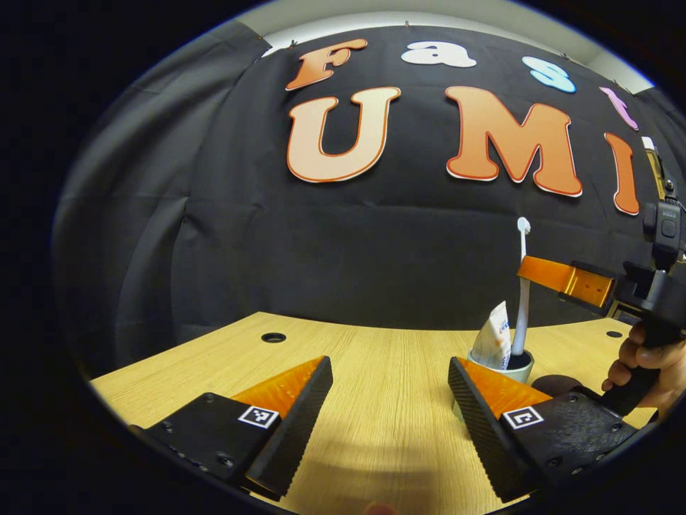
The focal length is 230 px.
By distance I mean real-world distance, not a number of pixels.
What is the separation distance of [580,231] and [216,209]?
1040 millimetres

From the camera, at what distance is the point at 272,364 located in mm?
397

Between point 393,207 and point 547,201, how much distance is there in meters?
0.40

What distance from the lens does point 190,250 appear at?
1.954ft

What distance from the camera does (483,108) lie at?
0.38m

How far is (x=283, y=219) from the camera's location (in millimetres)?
621

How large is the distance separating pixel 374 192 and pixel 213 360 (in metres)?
0.57

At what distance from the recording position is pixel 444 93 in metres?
0.41

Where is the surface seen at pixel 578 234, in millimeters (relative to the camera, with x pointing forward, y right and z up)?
(344, 589, 76)

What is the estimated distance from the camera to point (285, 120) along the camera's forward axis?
1.970ft

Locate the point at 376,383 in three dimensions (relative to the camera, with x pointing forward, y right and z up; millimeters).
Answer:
(334, 47, -243)

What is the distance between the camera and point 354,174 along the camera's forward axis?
1.740ft

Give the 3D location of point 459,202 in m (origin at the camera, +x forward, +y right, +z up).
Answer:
(0.463, 0.262, 0.147)

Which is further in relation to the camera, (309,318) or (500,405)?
(309,318)

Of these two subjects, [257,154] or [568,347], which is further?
[257,154]

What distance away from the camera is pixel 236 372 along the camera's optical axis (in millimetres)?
353

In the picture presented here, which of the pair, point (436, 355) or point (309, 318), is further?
point (309, 318)

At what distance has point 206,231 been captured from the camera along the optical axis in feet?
2.00

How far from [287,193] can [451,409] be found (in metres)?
0.66

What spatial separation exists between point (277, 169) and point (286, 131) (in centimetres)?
15.1

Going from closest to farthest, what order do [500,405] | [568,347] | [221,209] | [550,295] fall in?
1. [500,405]
2. [568,347]
3. [550,295]
4. [221,209]

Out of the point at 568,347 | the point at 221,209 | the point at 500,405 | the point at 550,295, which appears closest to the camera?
the point at 500,405

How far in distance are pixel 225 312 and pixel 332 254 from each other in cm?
42.0
